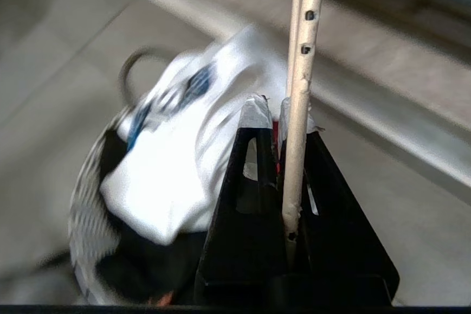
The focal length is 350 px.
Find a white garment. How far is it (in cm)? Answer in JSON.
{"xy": [160, 190], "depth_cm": 40.6}
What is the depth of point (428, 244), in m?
0.69
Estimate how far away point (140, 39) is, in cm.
109.6
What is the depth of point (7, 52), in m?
1.22
